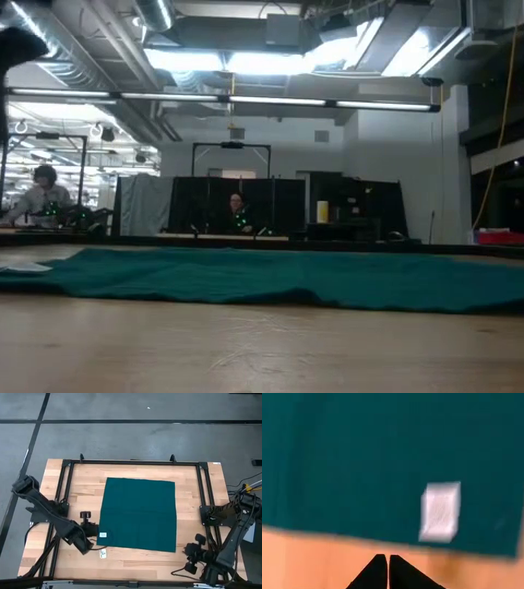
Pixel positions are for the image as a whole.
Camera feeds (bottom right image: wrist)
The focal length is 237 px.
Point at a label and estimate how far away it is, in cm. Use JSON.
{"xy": [439, 511], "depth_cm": 19.1}
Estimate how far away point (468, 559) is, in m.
0.183
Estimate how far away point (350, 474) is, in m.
0.217
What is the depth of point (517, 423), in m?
0.174
